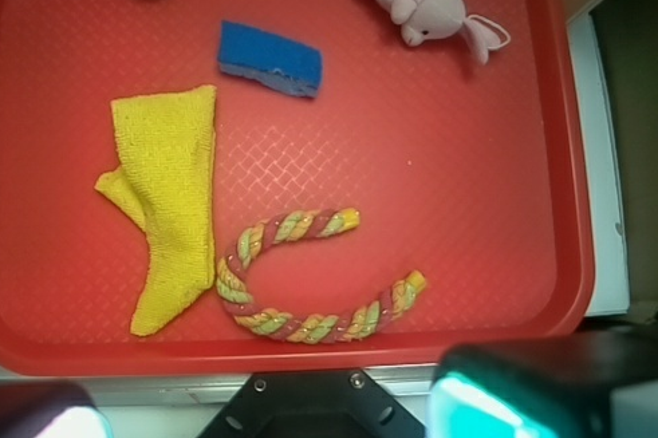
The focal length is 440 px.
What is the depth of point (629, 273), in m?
0.300
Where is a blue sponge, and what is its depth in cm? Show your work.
Position in the image: (271, 58)
Opposite edges: (220, 44), (322, 78)
Apparent size = √((322 - 220)² + (78 - 44)²) = 108 px
Physical size ≈ 6.9 cm
Distance = focal length × physical size / apparent size = 440 × 6.9 / 108 = 28.1 cm
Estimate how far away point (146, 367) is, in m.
0.273
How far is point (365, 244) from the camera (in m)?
0.292
